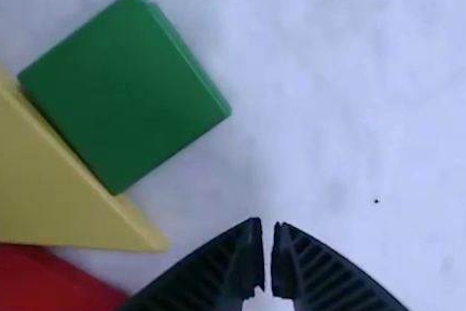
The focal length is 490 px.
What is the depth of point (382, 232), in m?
0.134
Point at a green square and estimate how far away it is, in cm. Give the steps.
Position in the image: (124, 103)
Edge pixels: (76, 30), (171, 157)
Size in pixels = sqrt((171 - 76)^2 + (157 - 30)^2) = 159 px
Actual size: about 3.5 cm
Depth = focal length * actual size / size in pixels = 490 * 3.5 / 159 = 10.8 cm
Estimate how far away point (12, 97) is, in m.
0.111
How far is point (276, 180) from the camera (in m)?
0.130
